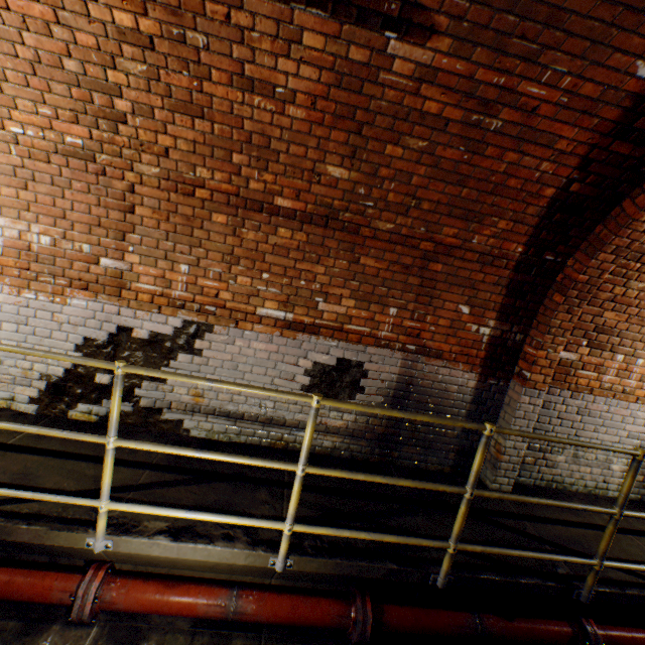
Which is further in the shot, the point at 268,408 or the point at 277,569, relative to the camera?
the point at 268,408

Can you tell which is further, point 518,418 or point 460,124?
point 518,418

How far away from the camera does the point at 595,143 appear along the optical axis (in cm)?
249

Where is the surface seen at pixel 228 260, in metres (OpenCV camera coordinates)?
(-0.94, -0.62, 3.23)

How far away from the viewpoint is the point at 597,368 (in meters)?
3.83

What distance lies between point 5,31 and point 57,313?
7.31ft

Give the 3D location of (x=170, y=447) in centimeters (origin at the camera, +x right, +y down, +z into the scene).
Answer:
(-99, 82, 211)

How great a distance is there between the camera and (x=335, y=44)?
214 cm

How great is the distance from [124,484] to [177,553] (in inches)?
31.7

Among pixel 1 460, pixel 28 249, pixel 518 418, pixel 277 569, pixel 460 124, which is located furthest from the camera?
pixel 518 418

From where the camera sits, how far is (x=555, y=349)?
3484mm

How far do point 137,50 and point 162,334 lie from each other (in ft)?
7.66

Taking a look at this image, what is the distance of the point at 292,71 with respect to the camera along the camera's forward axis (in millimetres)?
2297

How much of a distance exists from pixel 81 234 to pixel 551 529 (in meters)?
5.51

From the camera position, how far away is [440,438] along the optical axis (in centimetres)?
385

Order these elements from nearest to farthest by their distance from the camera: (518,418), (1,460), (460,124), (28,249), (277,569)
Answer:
(277,569) → (460,124) → (1,460) → (28,249) → (518,418)

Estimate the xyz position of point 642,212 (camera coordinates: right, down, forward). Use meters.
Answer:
(2.68, -0.92, 2.70)

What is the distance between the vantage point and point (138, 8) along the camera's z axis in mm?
2088

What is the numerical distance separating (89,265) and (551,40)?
4.04 metres

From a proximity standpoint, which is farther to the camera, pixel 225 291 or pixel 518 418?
pixel 518 418

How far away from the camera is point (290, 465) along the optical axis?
220 cm

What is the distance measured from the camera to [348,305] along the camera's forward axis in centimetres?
344

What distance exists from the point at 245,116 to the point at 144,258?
164cm
